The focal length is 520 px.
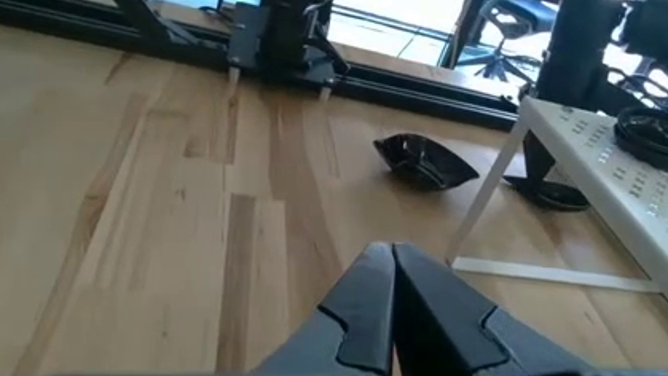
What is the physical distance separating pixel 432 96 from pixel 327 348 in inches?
24.89

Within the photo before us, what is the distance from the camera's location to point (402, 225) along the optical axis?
1.497 ft

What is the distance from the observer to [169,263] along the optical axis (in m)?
0.348

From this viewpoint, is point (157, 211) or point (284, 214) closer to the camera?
point (157, 211)

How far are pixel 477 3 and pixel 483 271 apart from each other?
2569mm

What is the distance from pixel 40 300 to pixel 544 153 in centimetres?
47.8

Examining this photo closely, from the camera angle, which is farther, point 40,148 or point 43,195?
point 40,148

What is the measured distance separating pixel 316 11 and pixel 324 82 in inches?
3.25

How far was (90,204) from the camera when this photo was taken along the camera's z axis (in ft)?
1.214

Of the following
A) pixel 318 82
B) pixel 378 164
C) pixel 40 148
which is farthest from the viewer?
pixel 318 82

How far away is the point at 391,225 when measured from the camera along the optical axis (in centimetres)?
45.2

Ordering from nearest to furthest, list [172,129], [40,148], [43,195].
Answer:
[43,195]
[40,148]
[172,129]

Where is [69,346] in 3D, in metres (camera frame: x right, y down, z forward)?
(-0.143, 0.085, 0.282)

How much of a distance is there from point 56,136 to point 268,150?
17.7cm

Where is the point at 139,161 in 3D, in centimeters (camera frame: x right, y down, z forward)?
(-15.8, -2.2, 42.3)

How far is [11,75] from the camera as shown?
0.469 metres

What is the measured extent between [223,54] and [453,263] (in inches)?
13.72

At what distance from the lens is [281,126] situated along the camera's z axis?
0.532m

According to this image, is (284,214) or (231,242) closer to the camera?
(231,242)

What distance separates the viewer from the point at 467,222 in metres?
0.405

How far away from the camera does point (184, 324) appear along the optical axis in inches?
12.36

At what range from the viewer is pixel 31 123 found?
42.4cm

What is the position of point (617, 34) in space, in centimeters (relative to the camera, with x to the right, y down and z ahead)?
(27.2, -14.8, 48.1)
